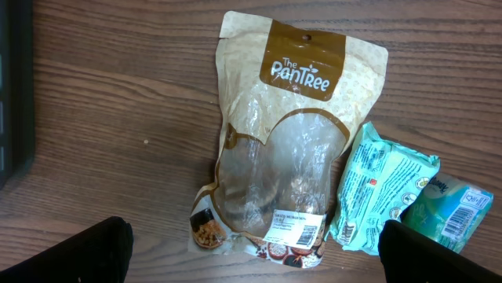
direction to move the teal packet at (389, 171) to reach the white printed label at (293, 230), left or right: left
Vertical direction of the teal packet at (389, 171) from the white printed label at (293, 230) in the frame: up
